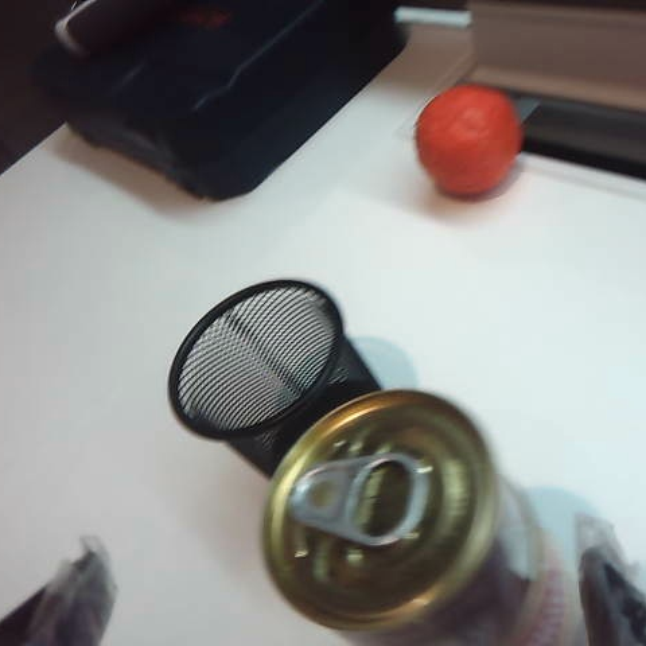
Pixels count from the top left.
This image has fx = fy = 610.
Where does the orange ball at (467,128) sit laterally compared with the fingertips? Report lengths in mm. right 46 millimeters
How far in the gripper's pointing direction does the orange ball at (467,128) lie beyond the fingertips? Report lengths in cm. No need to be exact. 35 centimeters
